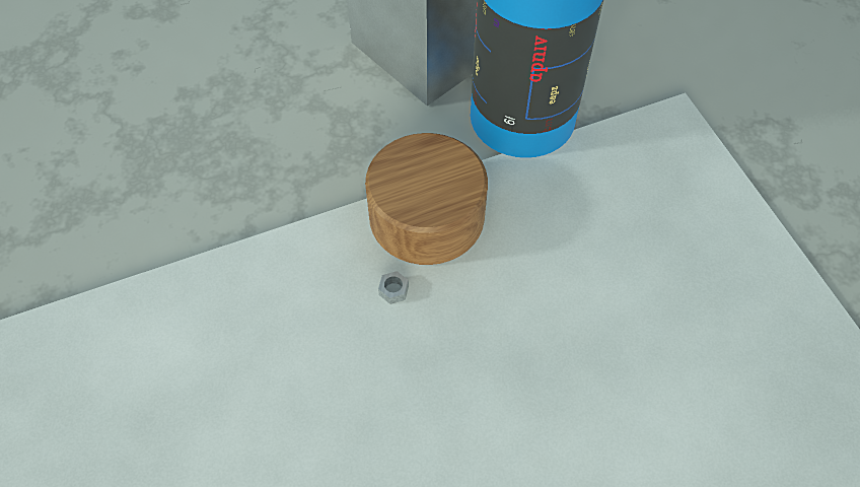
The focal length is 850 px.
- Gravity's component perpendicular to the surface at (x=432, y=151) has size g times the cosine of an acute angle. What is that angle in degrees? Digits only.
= 0
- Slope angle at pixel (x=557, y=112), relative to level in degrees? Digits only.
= 90
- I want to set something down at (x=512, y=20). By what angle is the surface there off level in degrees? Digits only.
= 89
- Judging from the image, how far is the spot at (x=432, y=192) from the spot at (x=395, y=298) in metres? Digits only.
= 0.04
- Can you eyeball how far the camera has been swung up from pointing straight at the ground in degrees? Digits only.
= 31
